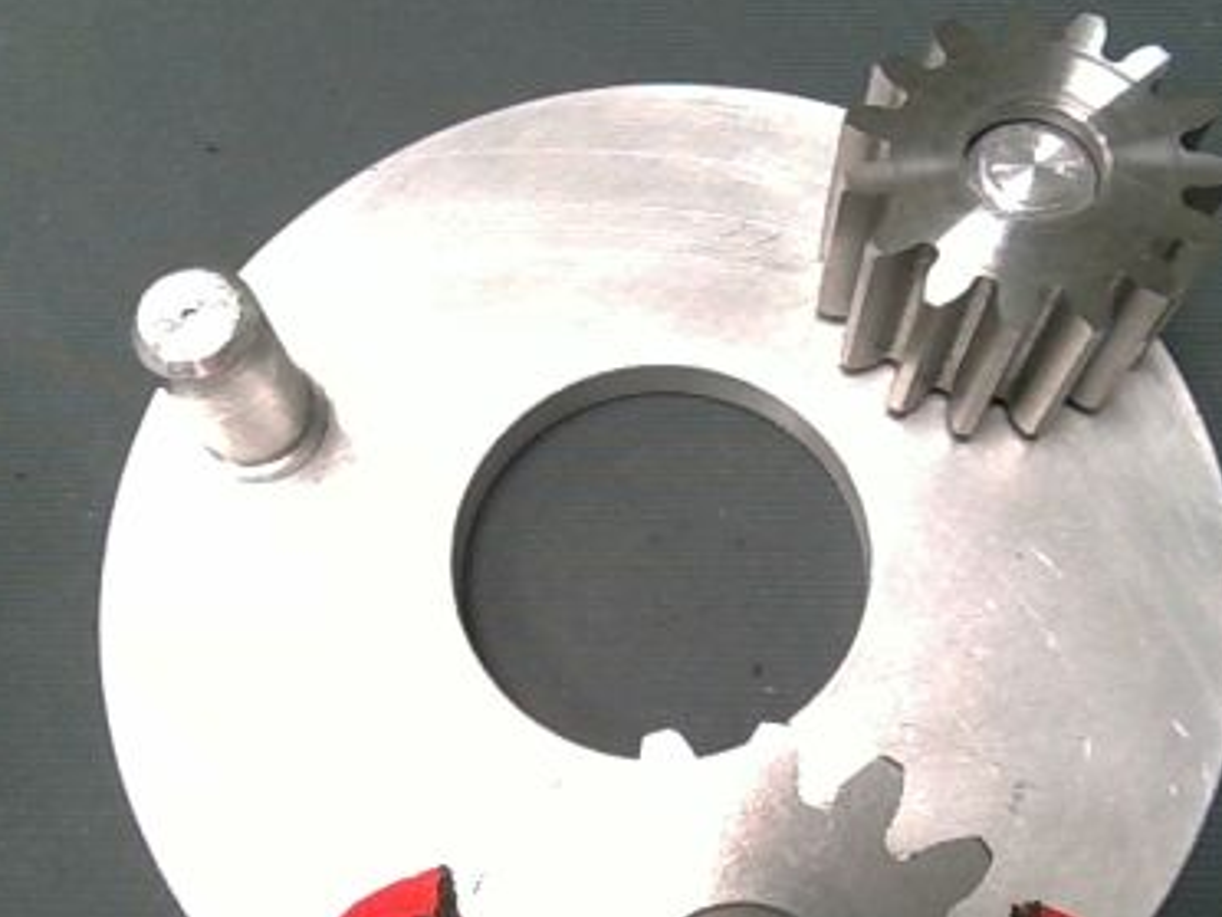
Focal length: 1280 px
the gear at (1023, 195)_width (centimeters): 3.9
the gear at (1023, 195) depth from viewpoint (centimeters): 13.3
